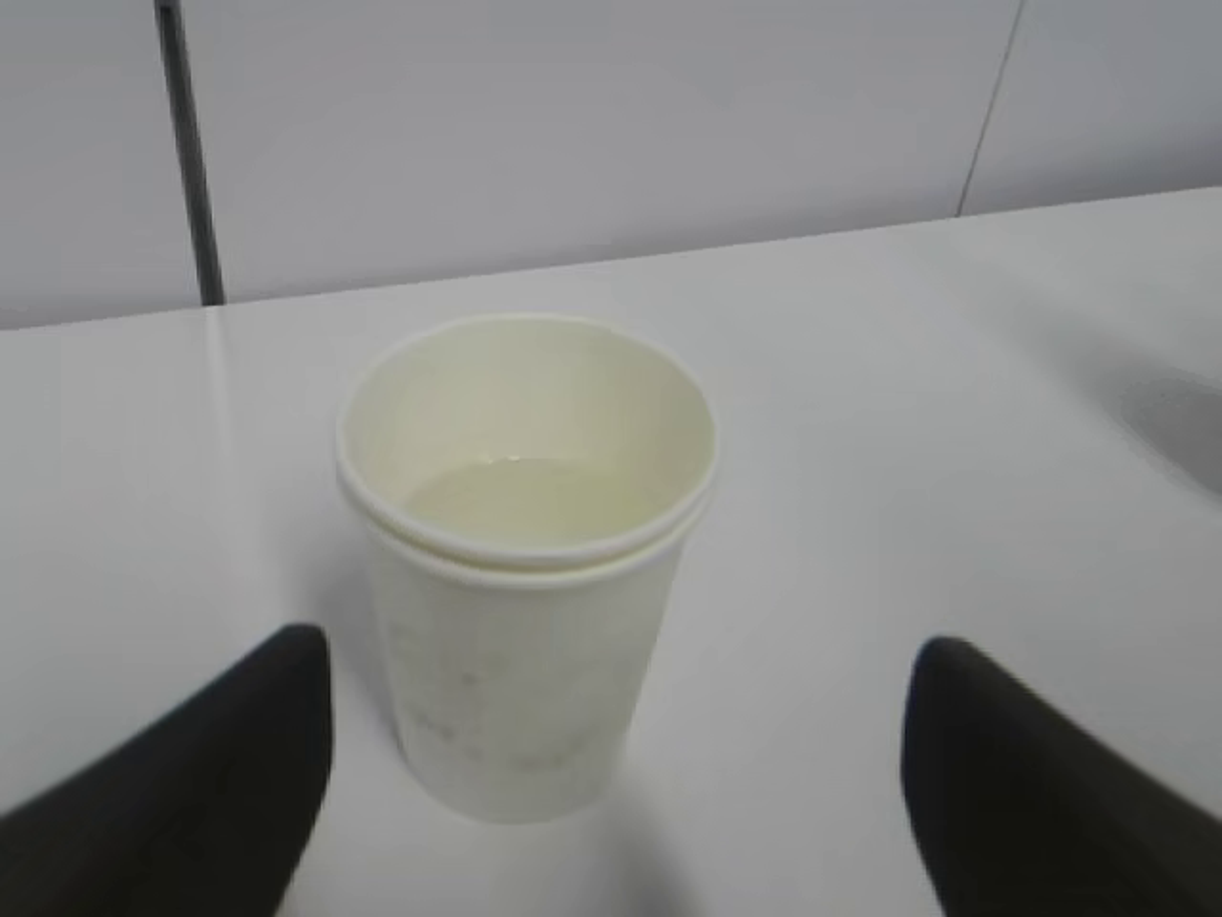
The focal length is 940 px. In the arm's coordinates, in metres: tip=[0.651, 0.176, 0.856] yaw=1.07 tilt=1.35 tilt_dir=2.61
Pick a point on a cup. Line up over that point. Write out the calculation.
Cup: pixel (526, 564)
Where the gripper would land: below the image
Error right in the image ≈ -0.015 m
Error up in the image ≈ 0.029 m
Image right, in the arm's axes = (cos(yaw), sin(yaw)) = (cos(1.07), sin(1.07)) = (0.480, 0.877)
Image up, in the arm's axes = (-sin(yaw), cos(yaw)) = (-0.877, 0.480)
Move = error right × image right + error up × image up = -0.015 × (0.480, 0.877) + 0.029 × (-0.877, 0.480) = (-0.033, 0.001) m
Goal = tip + move = (0.651, 0.176) + (-0.033, 0.001) = (0.618, 0.177) m
Distance to move = √((-0.033)² + 0.001²) = 0.033 m
Lined up already (within 0.02 m)? 0.033 ≥ 0.02, so no
